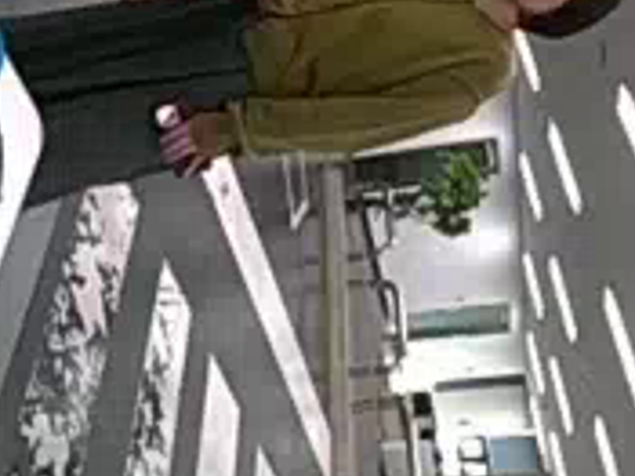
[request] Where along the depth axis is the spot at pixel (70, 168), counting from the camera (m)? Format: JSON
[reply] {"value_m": 1.58}
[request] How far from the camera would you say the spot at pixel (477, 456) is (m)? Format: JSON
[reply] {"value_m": 9.12}
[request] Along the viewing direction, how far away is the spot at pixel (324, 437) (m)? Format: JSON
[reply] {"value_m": 6.85}
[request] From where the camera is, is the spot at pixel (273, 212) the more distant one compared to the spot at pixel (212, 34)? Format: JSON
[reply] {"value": true}
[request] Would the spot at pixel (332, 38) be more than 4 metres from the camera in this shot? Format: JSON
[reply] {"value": false}
